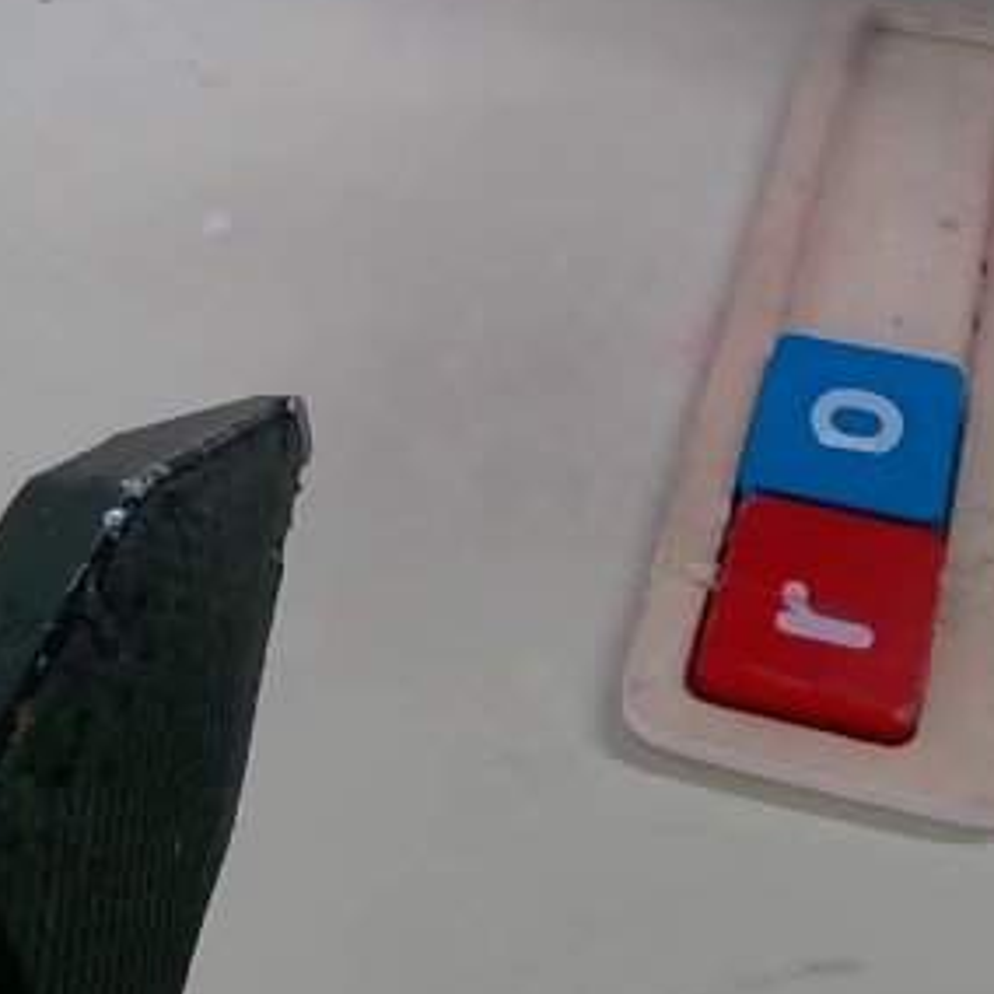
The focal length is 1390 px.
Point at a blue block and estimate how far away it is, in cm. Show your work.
Position in the image: (855, 428)
Endpoints: (758, 412), (958, 446)
Apparent size = √((958 - 758)² + (446 - 412)²) = 203 px
True size ≈ 3.0 cm
Depth = focal length × true size / apparent size = 1390 × 3.0 / 203 = 20.5 cm
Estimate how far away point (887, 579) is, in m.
0.190
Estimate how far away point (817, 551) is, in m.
0.193
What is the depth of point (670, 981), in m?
0.161
